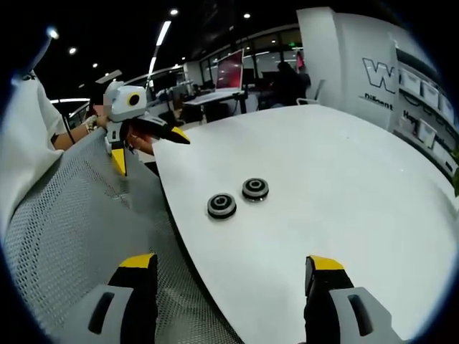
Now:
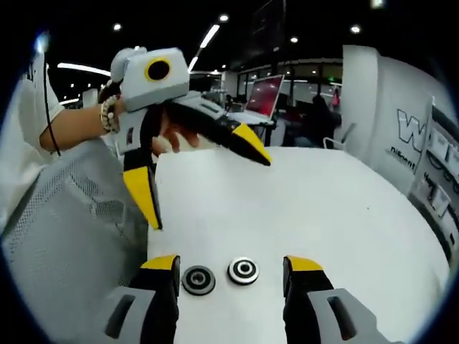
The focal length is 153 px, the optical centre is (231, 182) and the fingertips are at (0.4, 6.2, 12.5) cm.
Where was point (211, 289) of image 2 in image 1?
[234, 208]
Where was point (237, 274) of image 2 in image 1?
[250, 190]
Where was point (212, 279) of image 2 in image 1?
[232, 200]
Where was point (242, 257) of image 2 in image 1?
[249, 177]
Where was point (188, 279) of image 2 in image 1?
[213, 203]
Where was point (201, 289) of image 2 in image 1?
[226, 209]
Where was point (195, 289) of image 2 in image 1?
[219, 210]
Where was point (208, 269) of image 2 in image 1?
[226, 193]
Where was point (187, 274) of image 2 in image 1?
[210, 201]
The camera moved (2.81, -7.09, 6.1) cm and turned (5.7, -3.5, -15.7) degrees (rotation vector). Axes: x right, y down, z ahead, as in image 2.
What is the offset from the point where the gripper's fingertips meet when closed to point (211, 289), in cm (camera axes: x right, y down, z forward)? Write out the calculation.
In image 1: (234, 208)
Lens distortion: too large to triangulate
Estimated depth ≈ 15.3 cm
Right of the camera ≈ -2.5 cm
Down from the camera ≈ 13.2 cm
From the fingertips = (right, down, depth) − fingertips = (-2.5, 13.2, 15.3) − (0.4, 6.2, 12.5) = (-2.9, 7.0, 2.8) cm
Between the fingers? no
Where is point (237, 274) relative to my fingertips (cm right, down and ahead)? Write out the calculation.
In image 1: (250, 190)
Lens distortion: too large to triangulate
Estimated depth ≈ 16.7 cm
Right of the camera ≈ 0.7 cm
Down from the camera ≈ 11.6 cm
From the fingertips = (right, down, depth) − fingertips = (0.7, 11.6, 16.7) − (0.4, 6.2, 12.5) = (0.3, 5.4, 4.2) cm
Between the fingers? no
